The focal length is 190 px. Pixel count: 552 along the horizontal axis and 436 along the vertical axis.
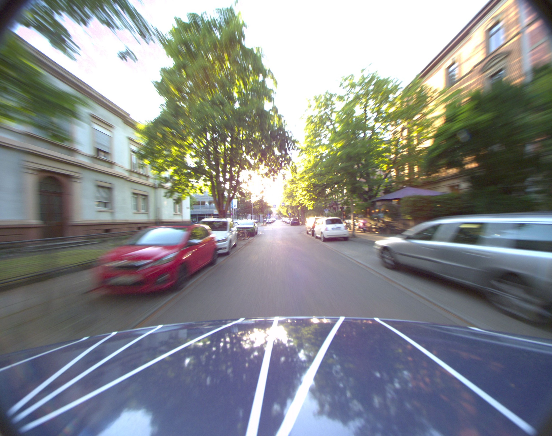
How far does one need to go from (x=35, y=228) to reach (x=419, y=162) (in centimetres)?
2540

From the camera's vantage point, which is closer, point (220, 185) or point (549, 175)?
point (549, 175)

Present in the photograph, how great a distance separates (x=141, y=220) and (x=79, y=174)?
6126 millimetres

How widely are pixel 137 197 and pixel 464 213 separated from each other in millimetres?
23522

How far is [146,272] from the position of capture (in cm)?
368

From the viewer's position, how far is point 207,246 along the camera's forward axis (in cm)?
600

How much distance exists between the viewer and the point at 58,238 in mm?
10584

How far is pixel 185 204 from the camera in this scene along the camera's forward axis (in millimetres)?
23873

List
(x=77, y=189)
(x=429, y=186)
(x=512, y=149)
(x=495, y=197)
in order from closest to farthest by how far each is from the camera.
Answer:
(x=512, y=149) < (x=495, y=197) < (x=77, y=189) < (x=429, y=186)

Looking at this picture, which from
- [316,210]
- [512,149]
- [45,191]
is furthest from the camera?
[316,210]

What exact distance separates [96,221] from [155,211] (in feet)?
21.4

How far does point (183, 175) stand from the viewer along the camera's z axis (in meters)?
13.9

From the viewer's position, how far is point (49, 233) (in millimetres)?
10155

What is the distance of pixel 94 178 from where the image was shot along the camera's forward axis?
1243 cm

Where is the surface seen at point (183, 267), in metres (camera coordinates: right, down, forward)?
(-2.10, 1.06, 4.36)

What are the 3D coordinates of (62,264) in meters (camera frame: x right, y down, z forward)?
(-7.65, 1.60, 6.92)

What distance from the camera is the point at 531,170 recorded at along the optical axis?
6672 mm

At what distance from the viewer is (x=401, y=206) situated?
483 inches

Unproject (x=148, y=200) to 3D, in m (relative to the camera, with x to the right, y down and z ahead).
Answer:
(-11.93, -1.83, 17.96)

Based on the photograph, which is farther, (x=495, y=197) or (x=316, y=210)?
(x=316, y=210)

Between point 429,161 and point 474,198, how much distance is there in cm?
229

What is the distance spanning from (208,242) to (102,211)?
11702 mm

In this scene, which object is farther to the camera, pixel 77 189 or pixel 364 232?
pixel 364 232
